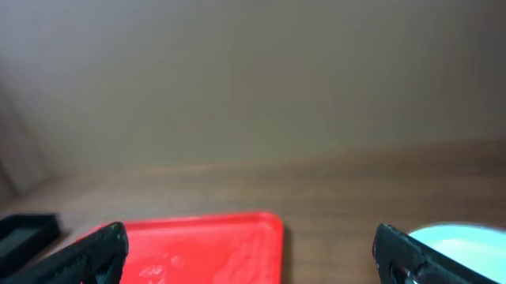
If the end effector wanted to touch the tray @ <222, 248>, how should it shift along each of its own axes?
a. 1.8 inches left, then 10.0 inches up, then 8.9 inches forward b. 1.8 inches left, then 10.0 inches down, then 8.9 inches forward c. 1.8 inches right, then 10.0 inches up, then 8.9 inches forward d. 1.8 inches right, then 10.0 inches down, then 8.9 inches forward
b. 1.8 inches left, then 10.0 inches down, then 8.9 inches forward
